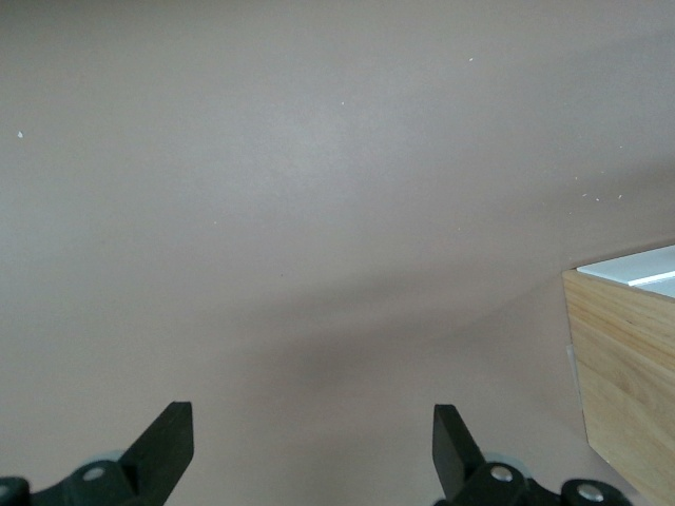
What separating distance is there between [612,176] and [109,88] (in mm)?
641

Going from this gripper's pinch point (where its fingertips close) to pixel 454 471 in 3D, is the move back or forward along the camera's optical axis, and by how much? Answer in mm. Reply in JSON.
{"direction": "back", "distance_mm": 43}

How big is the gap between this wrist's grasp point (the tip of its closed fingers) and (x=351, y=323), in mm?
378

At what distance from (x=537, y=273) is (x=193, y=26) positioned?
0.532 m

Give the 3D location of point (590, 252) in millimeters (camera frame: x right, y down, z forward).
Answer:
(326, -7, 531)

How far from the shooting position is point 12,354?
54.1 centimetres

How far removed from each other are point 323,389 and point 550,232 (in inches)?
14.32

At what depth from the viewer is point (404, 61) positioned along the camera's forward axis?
1.635 ft

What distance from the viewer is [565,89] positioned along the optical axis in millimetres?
504

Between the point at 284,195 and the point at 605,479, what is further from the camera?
the point at 605,479

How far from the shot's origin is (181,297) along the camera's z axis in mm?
533

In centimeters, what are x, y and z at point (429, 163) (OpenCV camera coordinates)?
(11.2, -11.8, 51.5)

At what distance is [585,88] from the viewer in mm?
504

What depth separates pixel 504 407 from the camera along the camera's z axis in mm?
558

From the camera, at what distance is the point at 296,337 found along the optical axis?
54.2 cm

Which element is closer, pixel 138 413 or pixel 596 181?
pixel 596 181

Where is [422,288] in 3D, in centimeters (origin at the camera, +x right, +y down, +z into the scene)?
(10.7, 4.0, 53.5)

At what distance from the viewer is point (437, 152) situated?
1.682 feet

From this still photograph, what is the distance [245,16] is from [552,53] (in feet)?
1.239

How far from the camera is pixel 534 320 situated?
1.781 ft

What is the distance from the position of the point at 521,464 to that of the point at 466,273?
285 millimetres

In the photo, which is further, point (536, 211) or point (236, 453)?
point (236, 453)

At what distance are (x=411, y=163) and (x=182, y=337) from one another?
375mm

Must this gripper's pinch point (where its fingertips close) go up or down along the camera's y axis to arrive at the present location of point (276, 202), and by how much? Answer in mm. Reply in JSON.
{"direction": "up", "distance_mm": 132}

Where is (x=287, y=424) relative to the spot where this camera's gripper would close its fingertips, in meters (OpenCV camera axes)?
(-0.063, 0.166, 0.394)
